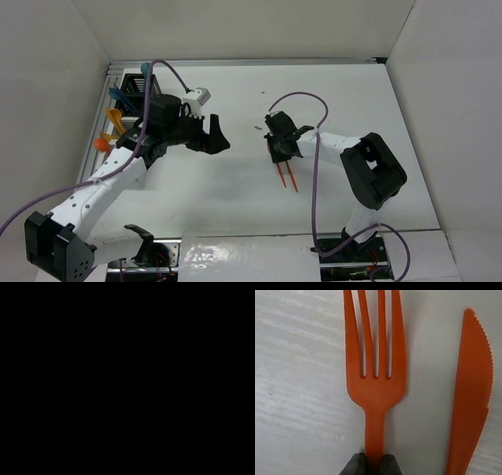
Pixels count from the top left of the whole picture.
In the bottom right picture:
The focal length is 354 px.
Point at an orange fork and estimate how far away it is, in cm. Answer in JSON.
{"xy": [375, 375], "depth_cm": 13.3}
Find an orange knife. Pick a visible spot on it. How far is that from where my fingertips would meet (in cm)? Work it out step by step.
Where the fingertips would meet: pixel (374, 463), depth ~ 14.9 cm
Orange knife: pixel (470, 402), depth ~ 13.5 cm
Forward = object depth - fingertip depth = 13.5 - 14.9 = -1.4 cm
Right of the fingertips ~ 3.7 cm
Down from the fingertips ~ -2.5 cm
Total distance = sqrt(forward**2 + right**2 + down**2) = sqrt((-1.4)**2 + 3.7**2 + (-2.5)**2) = 4.7 cm
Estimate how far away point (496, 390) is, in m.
0.133
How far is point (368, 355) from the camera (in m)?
0.129
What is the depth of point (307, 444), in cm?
14.8
